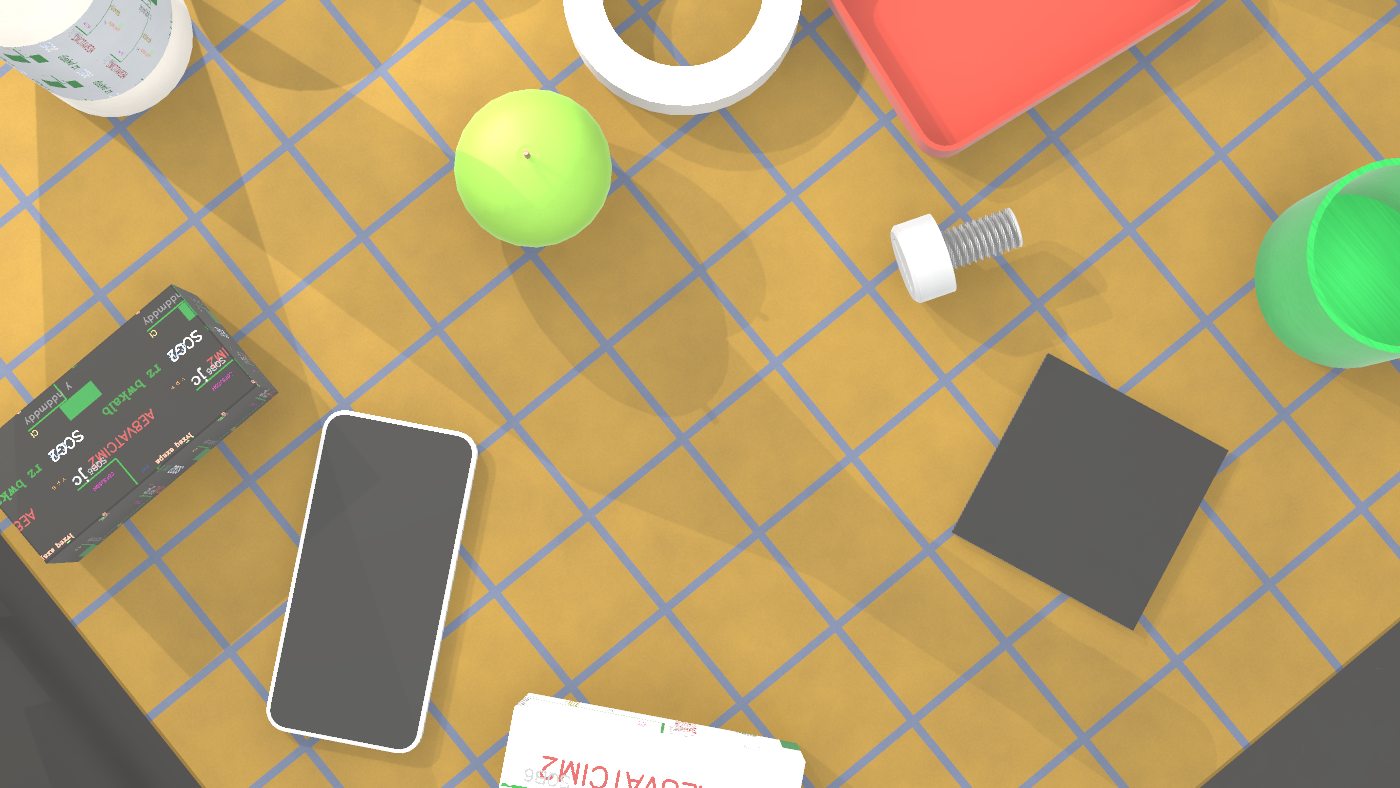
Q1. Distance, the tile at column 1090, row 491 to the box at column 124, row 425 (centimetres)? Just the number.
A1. 44.3

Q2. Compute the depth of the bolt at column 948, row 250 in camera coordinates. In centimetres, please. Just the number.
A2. 99.6

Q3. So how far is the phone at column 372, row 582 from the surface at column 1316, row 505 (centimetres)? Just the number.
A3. 44.3

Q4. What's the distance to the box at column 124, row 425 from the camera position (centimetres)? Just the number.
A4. 96.5

